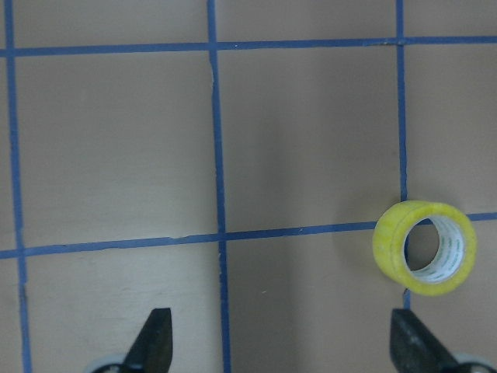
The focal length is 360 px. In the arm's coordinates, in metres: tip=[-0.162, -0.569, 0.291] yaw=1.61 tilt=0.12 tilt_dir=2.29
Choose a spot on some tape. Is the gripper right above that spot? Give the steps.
Tape: pixel (451, 266)
Where the gripper would land: (238, 226)
Error right in the image ≈ 0.263 m
Error up in the image ≈ -0.052 m
Image right, in the arm's axes = (cos(yaw), sin(yaw)) = (cos(1.61), sin(1.61)) = (-0.039, 0.999)
Image up, in the arm's axes = (-sin(yaw), cos(yaw)) = (-0.999, -0.039)
Move = error right * image right + error up * image up = 0.263 * (-0.039, 0.999) + (-0.052) * (-0.999, -0.039) = (0.042, 0.265) m
Goal = tip + move = (-0.162, -0.569) + (0.042, 0.265) = (-0.120, -0.304) m
Distance to move = sqrt(0.042^2 + 0.265^2) = 0.268 m
Lined up (within 0.02 m)? 0.268 >= 0.02, so no
